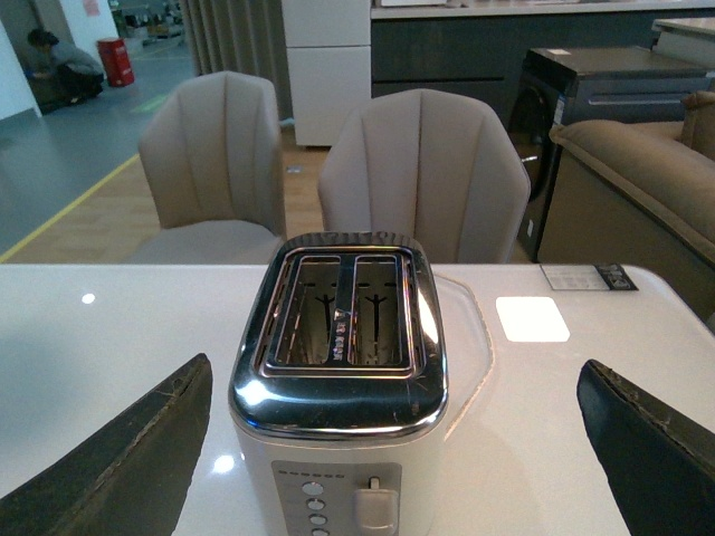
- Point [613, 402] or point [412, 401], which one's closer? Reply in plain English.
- Checking point [412, 401] against point [613, 402], the one with less depth is point [613, 402].
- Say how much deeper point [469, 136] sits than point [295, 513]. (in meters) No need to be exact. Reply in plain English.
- Relative to the camera, point [469, 136] is deeper than point [295, 513] by 0.73 meters.
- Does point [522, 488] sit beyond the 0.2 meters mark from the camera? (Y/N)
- Y
